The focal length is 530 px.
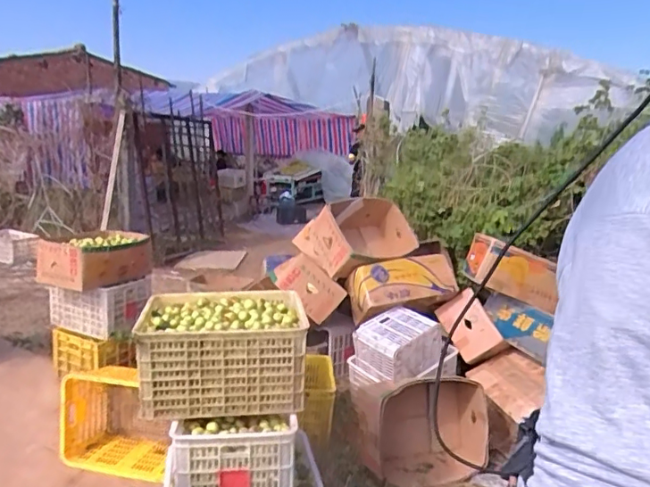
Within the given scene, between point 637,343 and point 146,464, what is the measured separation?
231.7 cm

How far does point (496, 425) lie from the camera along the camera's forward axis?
8.889 feet

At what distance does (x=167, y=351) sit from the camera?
147.0cm

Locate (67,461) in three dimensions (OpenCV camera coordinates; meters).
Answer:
(-1.140, 0.966, 2.338)

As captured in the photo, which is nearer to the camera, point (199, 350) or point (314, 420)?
point (199, 350)

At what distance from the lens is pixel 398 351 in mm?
2604

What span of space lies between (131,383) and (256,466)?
106.3cm

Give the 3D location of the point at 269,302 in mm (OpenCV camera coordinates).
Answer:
(-191, 203, 1806)

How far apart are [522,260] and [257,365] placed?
1.692 meters

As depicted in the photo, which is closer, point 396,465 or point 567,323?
point 567,323

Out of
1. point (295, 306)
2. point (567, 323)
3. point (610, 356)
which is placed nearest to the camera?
point (610, 356)

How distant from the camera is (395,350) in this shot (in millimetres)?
2610

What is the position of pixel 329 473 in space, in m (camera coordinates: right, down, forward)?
(0.021, 1.006, 2.314)

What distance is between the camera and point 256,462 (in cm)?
149.5

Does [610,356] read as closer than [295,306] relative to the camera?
Yes

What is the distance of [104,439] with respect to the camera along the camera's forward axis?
243.0cm

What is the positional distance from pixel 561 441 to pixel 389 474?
7.199ft

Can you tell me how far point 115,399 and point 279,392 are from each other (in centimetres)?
138.4

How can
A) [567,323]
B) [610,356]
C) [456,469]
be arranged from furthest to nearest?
[456,469], [567,323], [610,356]

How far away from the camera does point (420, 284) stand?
2929 mm

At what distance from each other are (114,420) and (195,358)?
130.5 centimetres

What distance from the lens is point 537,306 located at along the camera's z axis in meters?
2.721

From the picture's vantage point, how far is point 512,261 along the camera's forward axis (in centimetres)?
268.9
